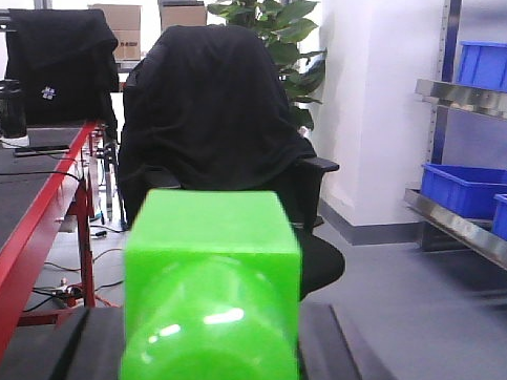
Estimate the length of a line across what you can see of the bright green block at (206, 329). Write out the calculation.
Actual size ≈ 2.7 cm
Edges: (126, 328), (296, 331)
Size in the image = √((296 − 126)² + (331 − 328)²) = 170 px
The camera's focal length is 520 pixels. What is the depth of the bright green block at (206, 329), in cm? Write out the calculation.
Depth = focal length × actual size ÷ size in the image = 520 × 2.7 ÷ 170 = 8.3 cm
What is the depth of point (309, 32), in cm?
273.0
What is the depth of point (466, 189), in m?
2.086
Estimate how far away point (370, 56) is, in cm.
233.9
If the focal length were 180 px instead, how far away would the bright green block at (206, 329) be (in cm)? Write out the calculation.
Depth = focal length × actual size ÷ size in the image = 180 × 2.7 ÷ 170 = 2.9 cm
